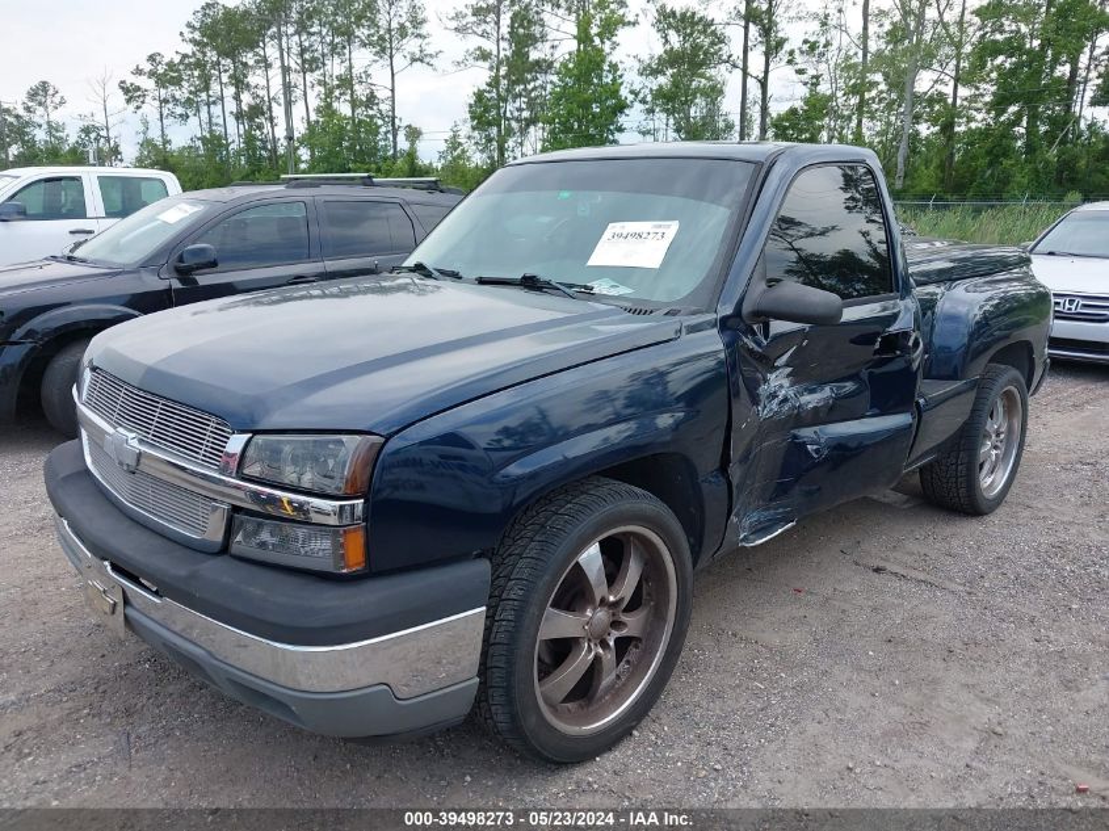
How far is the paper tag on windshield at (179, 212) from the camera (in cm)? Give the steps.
Edges: (161, 220), (195, 206)
True span ~ 28.7 cm
Span in the image = sqrt((195 - 161)**2 + (220 - 206)**2) = 37 px
Focal length ~ 880 px
Depth = focal length * true span / span in the image = 880 * 28.7 / 37 = 682.6 cm
